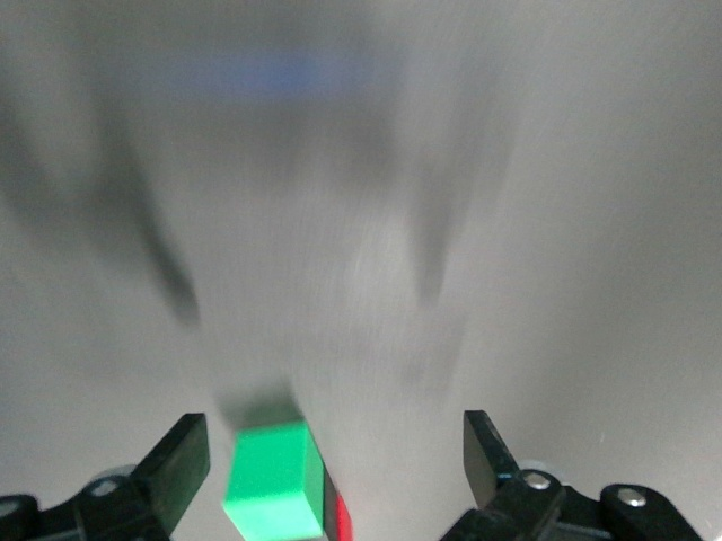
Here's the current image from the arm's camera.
(1) Which is the more faraway one, point [461, 331] or point [627, 122]?
Solution: point [461, 331]
(2) Which is further into the scene, point [375, 343] or point [164, 469]?
Solution: point [375, 343]
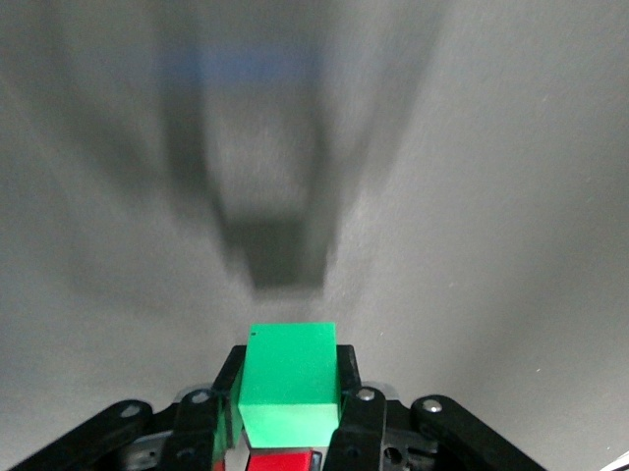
(3) Which is the more faraway one, point [440, 359] or point [438, 203]?
Solution: point [440, 359]
(4) Which is further into the scene, point [557, 37] or point [586, 219]?
Solution: point [586, 219]
